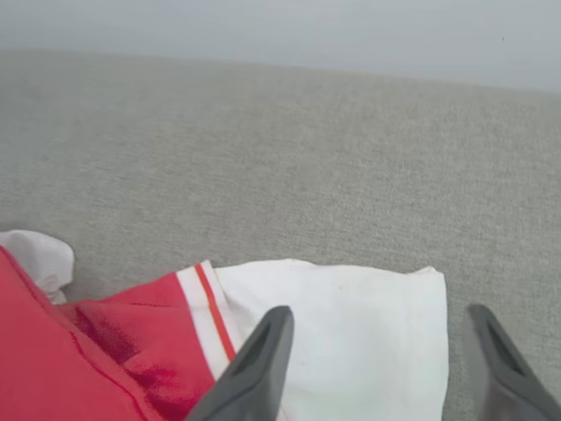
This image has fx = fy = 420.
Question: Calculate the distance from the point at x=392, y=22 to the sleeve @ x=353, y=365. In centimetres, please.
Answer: 38.1

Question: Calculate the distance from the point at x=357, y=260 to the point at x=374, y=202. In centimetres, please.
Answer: 4.3

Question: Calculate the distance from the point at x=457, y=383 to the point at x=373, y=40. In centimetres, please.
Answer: 38.9

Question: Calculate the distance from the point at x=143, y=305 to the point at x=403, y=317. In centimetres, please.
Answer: 13.1

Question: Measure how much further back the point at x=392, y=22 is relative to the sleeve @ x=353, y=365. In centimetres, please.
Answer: 25.7

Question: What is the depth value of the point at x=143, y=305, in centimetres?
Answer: 22.7

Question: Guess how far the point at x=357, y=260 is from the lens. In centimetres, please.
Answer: 23.2

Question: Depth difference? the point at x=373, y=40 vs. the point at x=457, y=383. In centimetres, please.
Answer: 28.1

